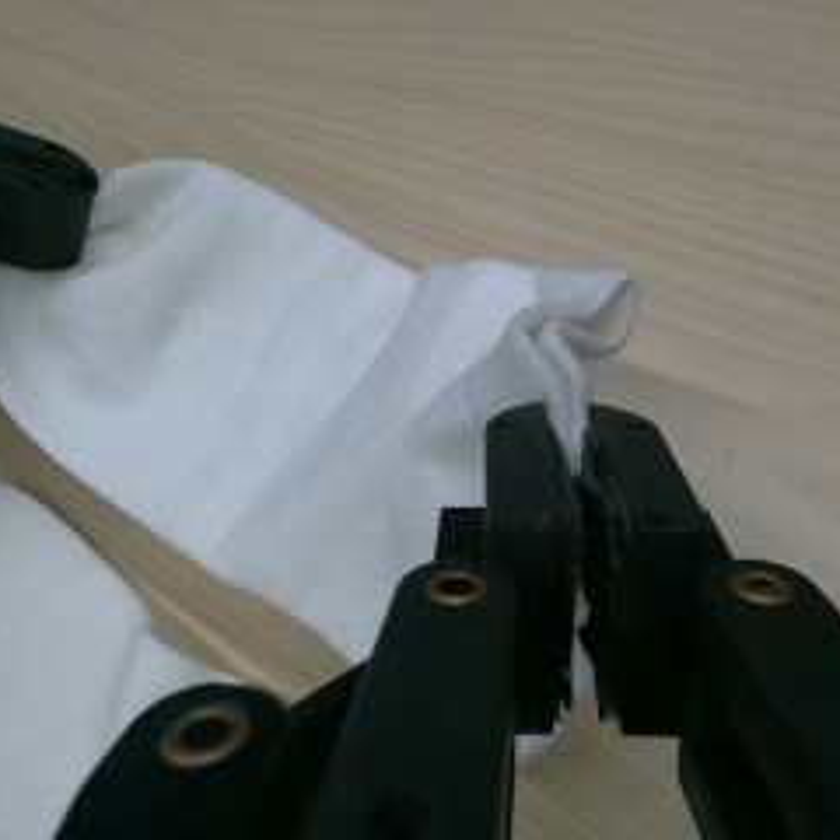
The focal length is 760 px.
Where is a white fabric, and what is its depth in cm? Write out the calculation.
Position in the image: (260, 379)
Opposite edges: (222, 575), (314, 219)
Size in pixels = √((314 - 222)² + (575 - 219)²) = 368 px
Real size ≈ 9.1 cm
Depth = focal length × real size / size in pixels = 760 × 9.1 / 368 = 18.8 cm
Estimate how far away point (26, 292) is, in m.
0.181
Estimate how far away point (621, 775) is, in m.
0.137
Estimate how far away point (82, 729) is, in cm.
15.8
